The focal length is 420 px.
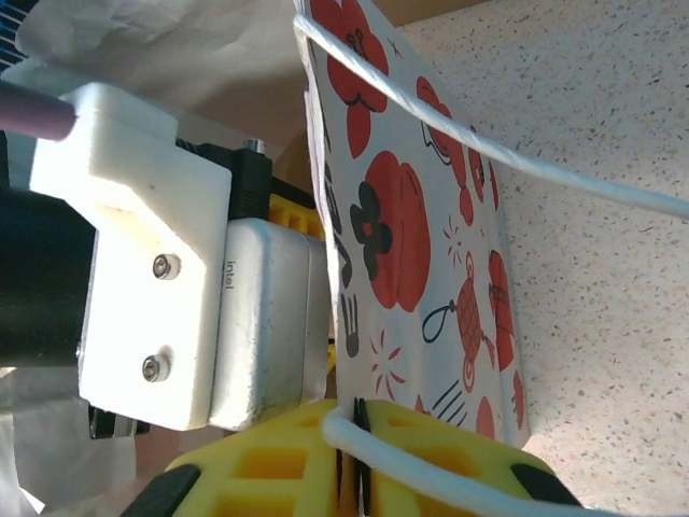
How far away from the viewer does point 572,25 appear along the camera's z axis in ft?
0.958

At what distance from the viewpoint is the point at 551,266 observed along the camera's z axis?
28.7 cm

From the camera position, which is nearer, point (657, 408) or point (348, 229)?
point (348, 229)

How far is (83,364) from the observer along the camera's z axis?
9.2 cm

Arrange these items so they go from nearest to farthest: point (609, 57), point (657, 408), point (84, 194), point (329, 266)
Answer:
point (84, 194) → point (329, 266) → point (657, 408) → point (609, 57)

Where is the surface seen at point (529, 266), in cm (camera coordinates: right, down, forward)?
(12.9, 0.3, 29.5)

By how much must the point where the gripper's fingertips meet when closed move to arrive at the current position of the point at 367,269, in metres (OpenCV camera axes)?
(0.004, -0.033, 0.014)

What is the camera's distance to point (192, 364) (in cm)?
7.5

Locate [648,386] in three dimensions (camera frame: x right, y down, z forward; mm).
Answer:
(183, 75, 253)

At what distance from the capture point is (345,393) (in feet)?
0.270

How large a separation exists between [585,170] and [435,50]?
15.8 cm

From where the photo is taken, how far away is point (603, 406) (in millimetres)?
264

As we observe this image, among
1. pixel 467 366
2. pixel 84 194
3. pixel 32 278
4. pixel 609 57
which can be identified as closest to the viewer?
pixel 84 194

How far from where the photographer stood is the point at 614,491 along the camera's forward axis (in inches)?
10.14

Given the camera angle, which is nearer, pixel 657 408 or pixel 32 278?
pixel 32 278

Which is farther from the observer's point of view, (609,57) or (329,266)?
(609,57)

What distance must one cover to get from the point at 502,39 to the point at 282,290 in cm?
32.2

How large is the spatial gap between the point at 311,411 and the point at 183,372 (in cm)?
2.5

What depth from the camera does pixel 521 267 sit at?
0.298 meters

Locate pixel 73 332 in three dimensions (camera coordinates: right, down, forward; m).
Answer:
(-0.081, 0.021, 0.124)

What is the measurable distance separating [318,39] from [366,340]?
0.234ft

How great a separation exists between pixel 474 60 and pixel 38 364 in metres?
0.338

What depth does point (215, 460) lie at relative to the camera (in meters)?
0.065

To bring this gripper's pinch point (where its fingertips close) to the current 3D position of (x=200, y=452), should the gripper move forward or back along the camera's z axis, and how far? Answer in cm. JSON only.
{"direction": "back", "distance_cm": 2.6}

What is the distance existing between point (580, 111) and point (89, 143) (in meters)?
0.310

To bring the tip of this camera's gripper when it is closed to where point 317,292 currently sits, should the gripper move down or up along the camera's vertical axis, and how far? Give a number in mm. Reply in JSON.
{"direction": "up", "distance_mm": 28}

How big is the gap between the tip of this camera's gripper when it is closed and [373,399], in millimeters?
7
